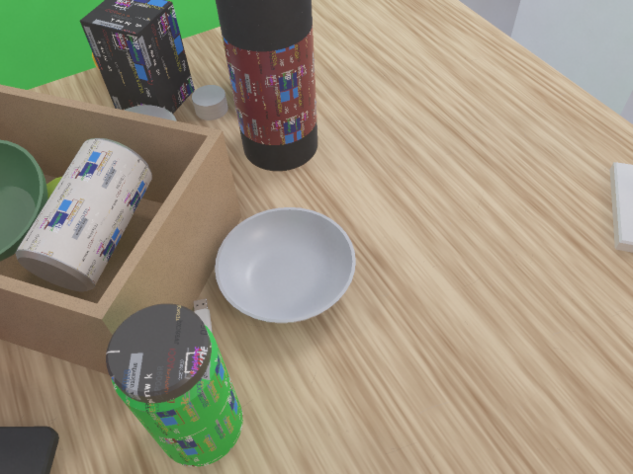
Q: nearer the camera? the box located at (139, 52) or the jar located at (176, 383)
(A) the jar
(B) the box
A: (A) the jar
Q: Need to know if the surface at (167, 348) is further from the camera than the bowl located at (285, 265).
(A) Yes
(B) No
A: (B) No
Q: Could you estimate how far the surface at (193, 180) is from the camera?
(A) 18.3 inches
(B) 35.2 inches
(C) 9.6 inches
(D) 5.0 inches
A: (A) 18.3 inches
